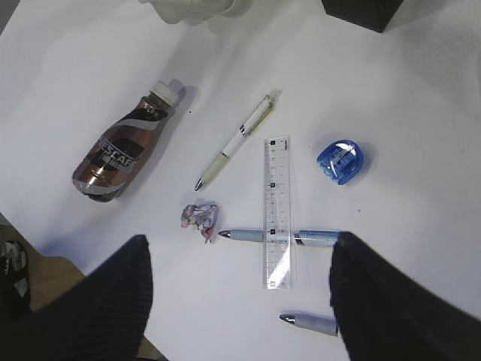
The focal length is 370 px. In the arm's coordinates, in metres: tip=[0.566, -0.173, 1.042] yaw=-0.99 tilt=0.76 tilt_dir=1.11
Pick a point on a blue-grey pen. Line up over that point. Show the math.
Blue-grey pen: at (313, 238)
Where the gripper would land: (352, 243)
Offset right in the image ≈ -0.035 m
Offset up in the image ≈ 0.005 m
Image right, in the arm's axes = (cos(yaw), sin(yaw)) = (cos(-0.99), sin(-0.99)) = (0.549, -0.836)
Image up, in the arm's axes = (-sin(yaw), cos(yaw)) = (0.836, 0.549)
Move = offset right × image right + offset up × image up = -0.035 × (0.549, -0.836) + 0.005 × (0.836, 0.549) = (-0.015, 0.032) m
Goal = tip + move = (0.566, -0.173) + (-0.015, 0.032) = (0.551, -0.141) m
Distance to move = √((-0.015)² + 0.032²) = 0.035 m
Already lined up (within 0.02 m)? 0.035 ≥ 0.02, so no
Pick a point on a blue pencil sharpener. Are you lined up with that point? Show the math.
Blue pencil sharpener: at (340, 161)
Where the gripper would land: (352, 243)
Offset right in the image ≈ -0.004 m
Offset up in the image ≈ 0.078 m
Image right, in the arm's axes = (cos(yaw), sin(yaw)) = (cos(-0.99), sin(-0.99)) = (0.549, -0.836)
Image up, in the arm's axes = (-sin(yaw), cos(yaw)) = (0.836, 0.549)
Move = offset right × image right + offset up × image up = -0.004 × (0.549, -0.836) + 0.078 × (0.836, 0.549) = (0.063, 0.046) m
Goal = tip + move = (0.566, -0.173) + (0.063, 0.046) = (0.629, -0.127) m
Distance to move = √(0.063² + 0.046²) = 0.078 m
Lined up (within 0.02 m)? 0.078 ≥ 0.02, so no
